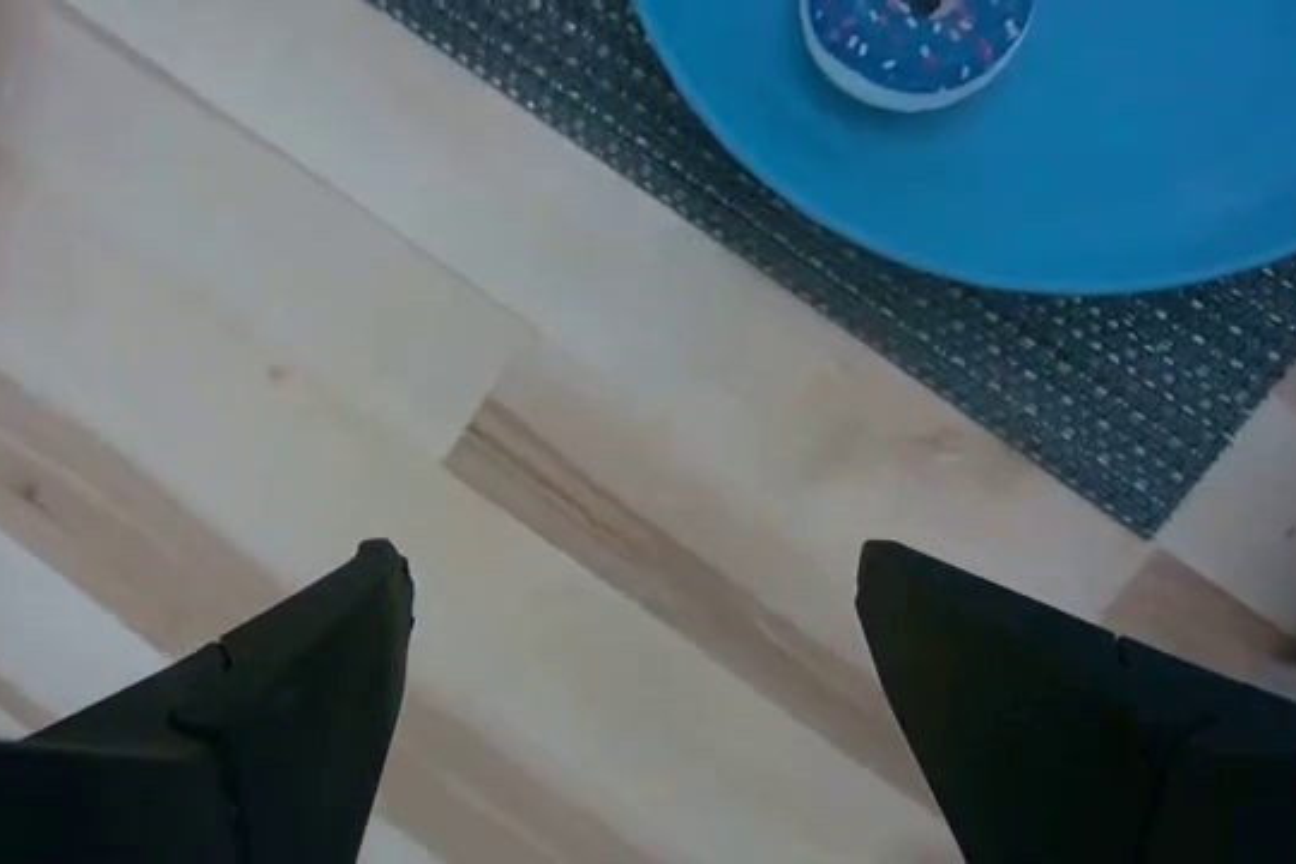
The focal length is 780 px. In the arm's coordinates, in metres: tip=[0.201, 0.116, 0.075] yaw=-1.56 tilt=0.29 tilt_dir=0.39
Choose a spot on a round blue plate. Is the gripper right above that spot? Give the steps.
Round blue plate: pixel (1124, 176)
Going straight down, the gripper lands at: (646, 485)
Gap right in the image ≈ 0.105 m
Gap up in the image ≈ 0.072 m
Image right, in the arm's axes = (cos(yaw), sin(yaw)) = (cos(-1.56), sin(-1.56)) = (0.011, -1.000)
Image up, in the arm's axes = (-sin(yaw), cos(yaw)) = (1.000, 0.011)
Move = gap right × image right + gap up × image up = 0.105 × (0.011, -1.000) + 0.072 × (1.000, 0.011) = (0.073, -0.104) m
Goal = tip + move = (0.201, 0.116) + (0.073, -0.104) = (0.274, 0.012) m
Distance to move = √(0.073² + (-0.104)²) = 0.127 m
Lined up (within 0.02 m)? 0.127 ≥ 0.02, so no
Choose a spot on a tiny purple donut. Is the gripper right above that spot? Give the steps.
Tiny purple donut: pixel (910, 56)
Going straight down, the gripper lands at: (646, 485)
Gap right in the image ≈ 0.054 m
Gap up in the image ≈ 0.094 m
Image right, in the arm's axes = (cos(yaw), sin(yaw)) = (cos(-1.56), sin(-1.56)) = (0.011, -1.000)
Image up, in the arm's axes = (-sin(yaw), cos(yaw)) = (1.000, 0.011)
Move = gap right × image right + gap up × image up = 0.054 × (0.011, -1.000) + 0.094 × (1.000, 0.011) = (0.095, -0.053) m
Goal = tip + move = (0.201, 0.116) + (0.095, -0.053) = (0.296, 0.063) m
Distance to move = √(0.095² + (-0.053)²) = 0.109 m
Lined up (within 0.02 m)? 0.109 ≥ 0.02, so no
